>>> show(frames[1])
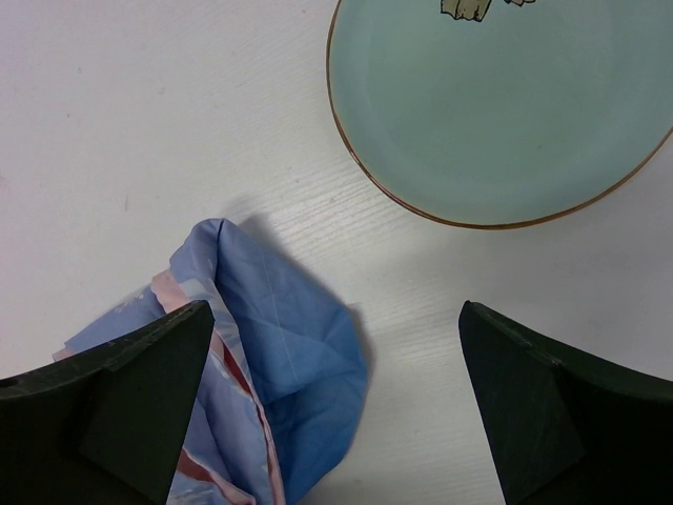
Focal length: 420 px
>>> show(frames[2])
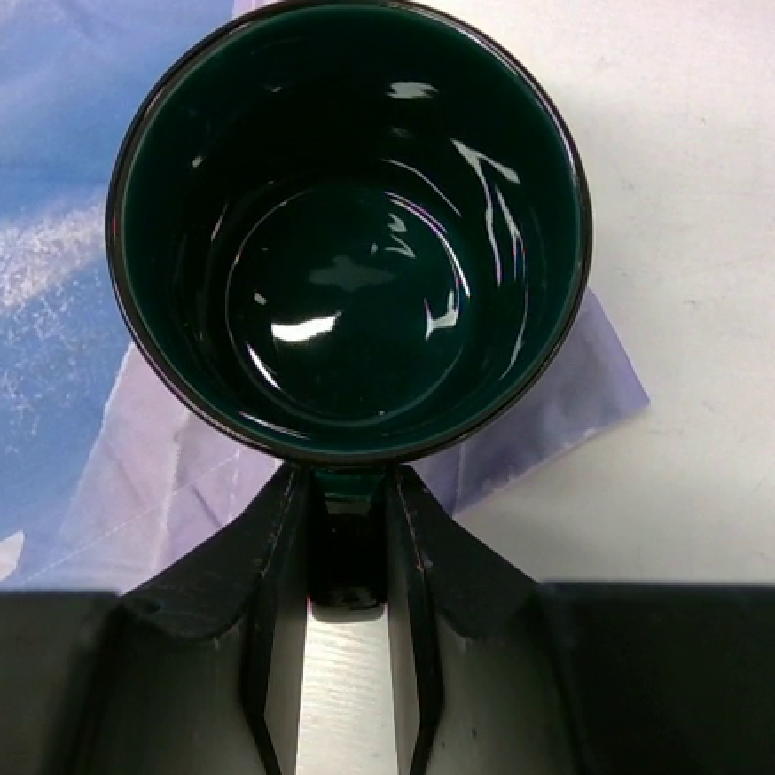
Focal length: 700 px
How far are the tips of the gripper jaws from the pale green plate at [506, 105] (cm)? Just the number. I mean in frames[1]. 17.8
